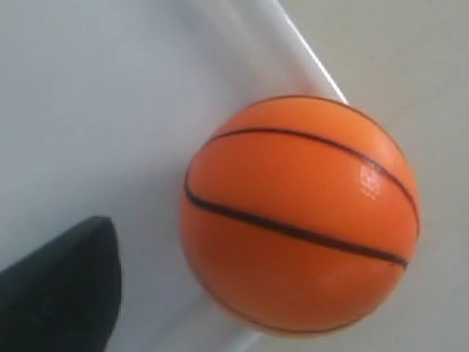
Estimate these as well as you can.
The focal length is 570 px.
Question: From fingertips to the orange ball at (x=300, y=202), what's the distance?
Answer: About 0.017 meters straight-line.

